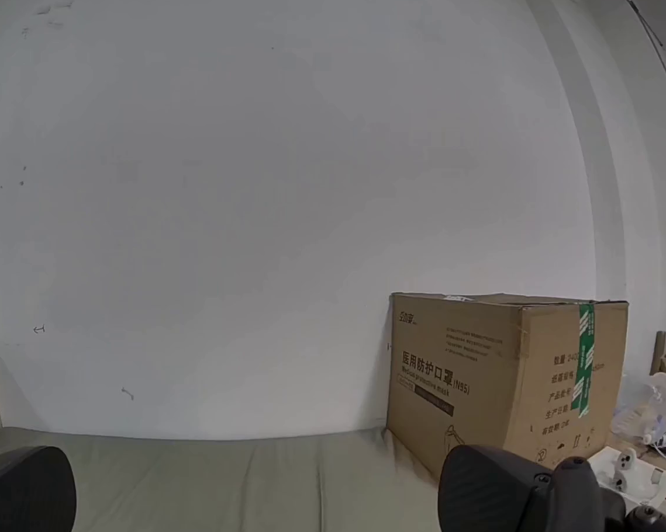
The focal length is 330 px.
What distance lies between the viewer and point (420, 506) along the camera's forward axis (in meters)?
0.655

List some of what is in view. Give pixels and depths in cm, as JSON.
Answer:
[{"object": "large cardboard box", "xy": [499, 379], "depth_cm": 64.6}]

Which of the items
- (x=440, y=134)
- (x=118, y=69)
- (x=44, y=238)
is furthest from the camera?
(x=440, y=134)

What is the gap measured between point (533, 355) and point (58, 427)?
1451mm

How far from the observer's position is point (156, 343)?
3.071ft

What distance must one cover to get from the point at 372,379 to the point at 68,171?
4.327 feet

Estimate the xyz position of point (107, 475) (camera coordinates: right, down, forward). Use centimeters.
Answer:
(-58.8, 57.5, 63.0)

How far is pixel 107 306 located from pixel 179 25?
1.129 meters

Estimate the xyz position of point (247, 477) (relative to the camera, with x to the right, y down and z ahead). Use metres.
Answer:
(-0.205, 0.571, 0.750)

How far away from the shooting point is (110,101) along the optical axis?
921mm

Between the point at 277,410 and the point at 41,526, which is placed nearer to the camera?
the point at 41,526

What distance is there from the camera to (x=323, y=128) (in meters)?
1.139

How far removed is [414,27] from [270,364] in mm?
1576

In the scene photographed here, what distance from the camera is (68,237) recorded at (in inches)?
33.84

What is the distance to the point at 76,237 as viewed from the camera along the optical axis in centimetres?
87.0

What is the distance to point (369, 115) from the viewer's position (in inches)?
47.03

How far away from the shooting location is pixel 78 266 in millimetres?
867

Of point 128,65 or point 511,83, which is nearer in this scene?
point 128,65
